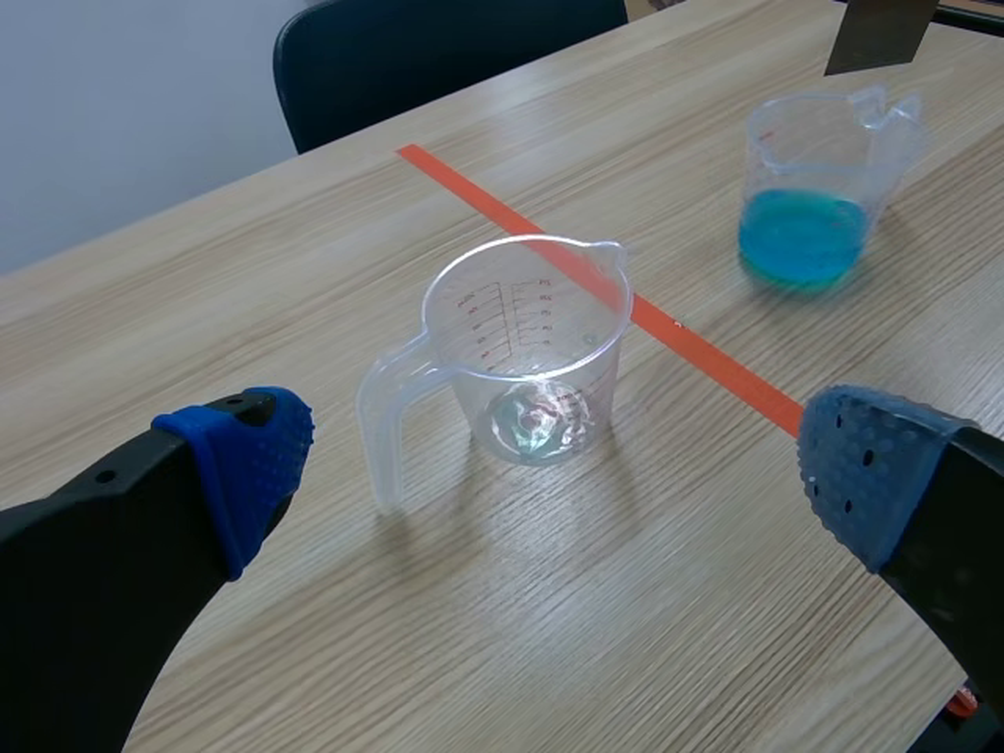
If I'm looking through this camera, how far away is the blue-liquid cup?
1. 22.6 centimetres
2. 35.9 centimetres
2
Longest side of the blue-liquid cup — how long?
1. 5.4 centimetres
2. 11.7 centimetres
2
